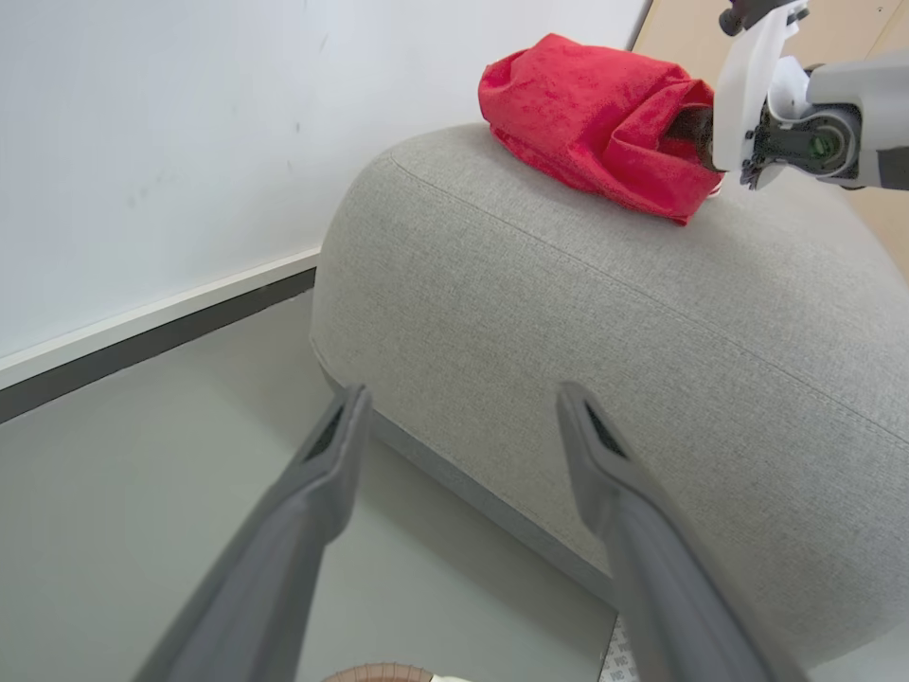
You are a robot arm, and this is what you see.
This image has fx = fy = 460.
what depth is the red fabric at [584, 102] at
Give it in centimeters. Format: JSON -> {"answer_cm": 32.8}
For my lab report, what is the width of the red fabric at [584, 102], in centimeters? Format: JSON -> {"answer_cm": 10.2}
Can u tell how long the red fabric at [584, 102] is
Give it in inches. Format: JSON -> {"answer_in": 7.2}
